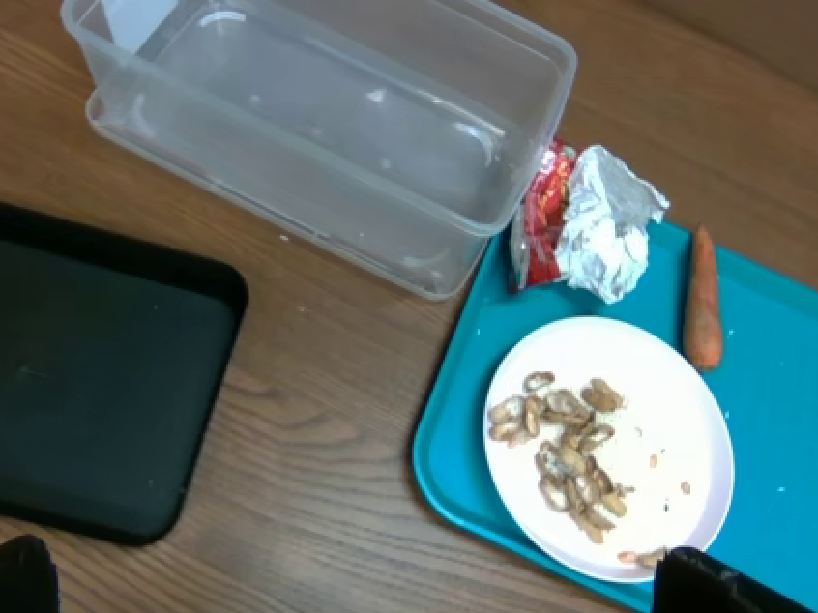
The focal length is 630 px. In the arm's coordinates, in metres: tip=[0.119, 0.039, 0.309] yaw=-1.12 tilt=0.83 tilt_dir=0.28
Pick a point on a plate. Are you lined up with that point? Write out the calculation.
Plate: pixel (668, 453)
Spot straight below the gripper: (259, 579)
Error right in the image ≈ 0.286 m
Error up in the image ≈ 0.087 m
Image right, in the arm's axes = (cos(yaw), sin(yaw)) = (cos(-1.12), sin(-1.12)) = (0.436, -0.900)
Image up, in the arm's axes = (-sin(yaw), cos(yaw)) = (0.900, 0.436)
Move = error right · image right + error up · image up = 0.286 · (0.436, -0.900) + 0.087 · (0.900, 0.436) = (0.203, -0.219) m
Target = tip + move = (0.119, 0.039) + (0.203, -0.219) = (0.322, -0.180) m
Length of the move = √(0.203² + (-0.219)²) = 0.299 m
Lined up (within 0.02 m)? 0.299 ≥ 0.02, so no
